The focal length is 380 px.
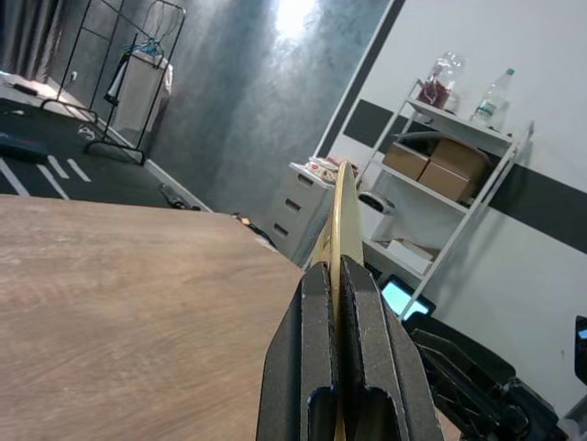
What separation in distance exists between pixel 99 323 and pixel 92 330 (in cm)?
1.3

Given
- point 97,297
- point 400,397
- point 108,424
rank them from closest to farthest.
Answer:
point 400,397, point 108,424, point 97,297

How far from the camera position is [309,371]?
6.8 centimetres

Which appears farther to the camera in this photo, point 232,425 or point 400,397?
point 232,425

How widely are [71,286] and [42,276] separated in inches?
1.20

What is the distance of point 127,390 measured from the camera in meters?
0.32

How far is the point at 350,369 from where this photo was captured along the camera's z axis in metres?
0.07

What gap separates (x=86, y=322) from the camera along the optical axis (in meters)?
0.36

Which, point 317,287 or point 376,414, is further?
point 317,287

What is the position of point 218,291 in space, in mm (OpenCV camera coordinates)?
(-112, 107, 541)

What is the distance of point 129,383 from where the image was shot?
0.32 m

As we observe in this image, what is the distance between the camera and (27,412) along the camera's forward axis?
0.859 ft

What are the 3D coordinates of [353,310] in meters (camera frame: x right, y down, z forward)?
(0.012, 0.020, 0.079)

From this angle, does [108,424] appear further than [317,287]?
Yes

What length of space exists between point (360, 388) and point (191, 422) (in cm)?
31.0

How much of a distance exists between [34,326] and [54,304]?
0.127 ft

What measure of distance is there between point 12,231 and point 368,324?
1.677ft

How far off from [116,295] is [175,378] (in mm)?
133

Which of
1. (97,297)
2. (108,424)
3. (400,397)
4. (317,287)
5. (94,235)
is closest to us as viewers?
(400,397)

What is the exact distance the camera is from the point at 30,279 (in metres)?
0.38

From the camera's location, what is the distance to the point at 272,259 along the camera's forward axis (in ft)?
2.49

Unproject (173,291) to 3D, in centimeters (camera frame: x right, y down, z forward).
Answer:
(-16.0, 9.7, 48.7)

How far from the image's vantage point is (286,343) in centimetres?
7.4
